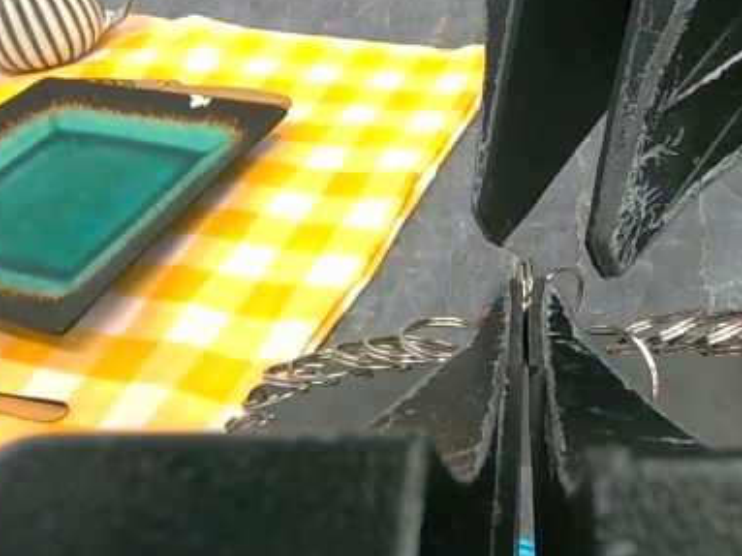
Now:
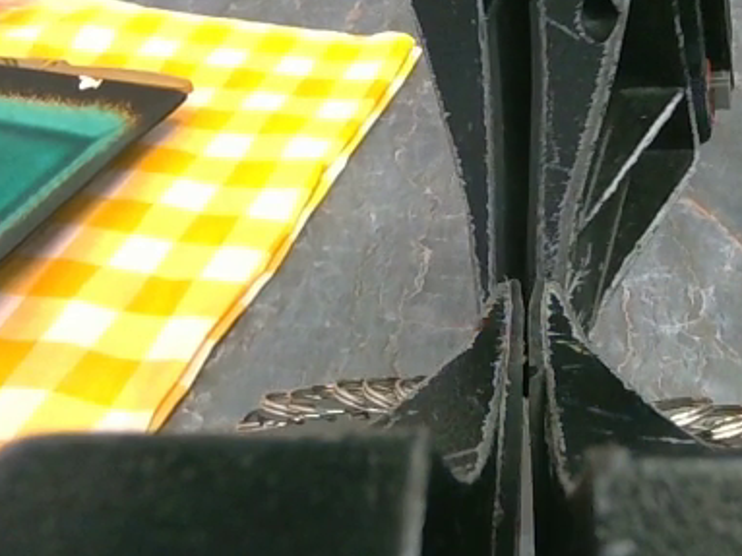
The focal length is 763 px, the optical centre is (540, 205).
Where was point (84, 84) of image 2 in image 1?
[194, 102]
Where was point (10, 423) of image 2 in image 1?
[138, 415]
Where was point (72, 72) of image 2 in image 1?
[184, 91]
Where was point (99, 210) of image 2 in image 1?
[211, 219]
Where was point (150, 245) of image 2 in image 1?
[257, 252]
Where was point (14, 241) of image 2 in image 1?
[137, 249]
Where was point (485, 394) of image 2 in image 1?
on the gripper
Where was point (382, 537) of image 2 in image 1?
on the gripper
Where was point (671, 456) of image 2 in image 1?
on the gripper
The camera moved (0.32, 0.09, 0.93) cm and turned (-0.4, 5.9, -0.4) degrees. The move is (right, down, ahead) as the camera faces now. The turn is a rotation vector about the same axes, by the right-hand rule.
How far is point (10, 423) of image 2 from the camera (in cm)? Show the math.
In image 1: (138, 415)
Lens distortion: too large to triangulate
Depth: about 31.3 cm
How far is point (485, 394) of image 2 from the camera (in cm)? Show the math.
In image 1: it moves with the camera, so can't triangulate
Depth: about 9.2 cm
